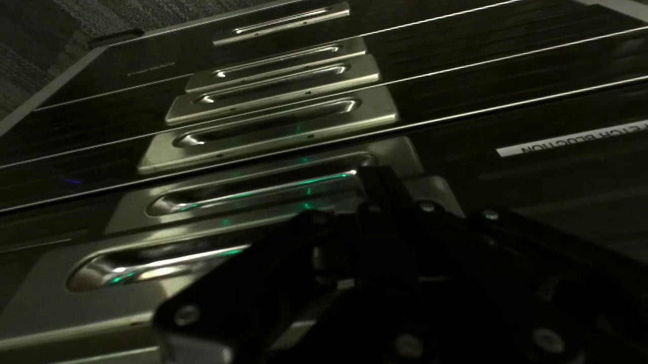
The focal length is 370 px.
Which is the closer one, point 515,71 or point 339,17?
point 515,71

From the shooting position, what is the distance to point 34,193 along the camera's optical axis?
309mm

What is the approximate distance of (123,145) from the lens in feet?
1.139

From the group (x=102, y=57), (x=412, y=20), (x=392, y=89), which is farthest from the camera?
(x=102, y=57)

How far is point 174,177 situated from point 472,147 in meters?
0.219

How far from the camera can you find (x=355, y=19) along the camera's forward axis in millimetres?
518

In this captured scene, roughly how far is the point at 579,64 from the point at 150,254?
0.341 m

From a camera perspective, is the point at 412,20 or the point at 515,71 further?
the point at 412,20

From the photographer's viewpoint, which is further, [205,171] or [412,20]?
[412,20]

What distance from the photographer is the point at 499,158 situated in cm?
23.1

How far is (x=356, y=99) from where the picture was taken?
32.6 centimetres

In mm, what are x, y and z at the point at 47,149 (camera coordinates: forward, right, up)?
(376, -281, 35)

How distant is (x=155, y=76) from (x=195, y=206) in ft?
1.063

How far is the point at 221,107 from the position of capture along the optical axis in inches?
14.37

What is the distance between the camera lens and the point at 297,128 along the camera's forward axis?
0.307 meters

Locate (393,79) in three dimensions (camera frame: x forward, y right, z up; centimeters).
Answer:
(34.7, 6.3, 9.8)

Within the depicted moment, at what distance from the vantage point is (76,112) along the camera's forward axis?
17.59 inches

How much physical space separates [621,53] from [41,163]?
0.516 m

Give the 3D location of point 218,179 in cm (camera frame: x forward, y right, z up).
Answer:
(27.1, -7.7, 0.3)

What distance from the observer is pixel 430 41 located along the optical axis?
0.401m

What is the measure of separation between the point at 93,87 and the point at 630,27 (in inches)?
24.36

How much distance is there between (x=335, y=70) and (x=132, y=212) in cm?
23.9

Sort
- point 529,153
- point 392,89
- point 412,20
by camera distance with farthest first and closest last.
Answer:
point 412,20, point 392,89, point 529,153
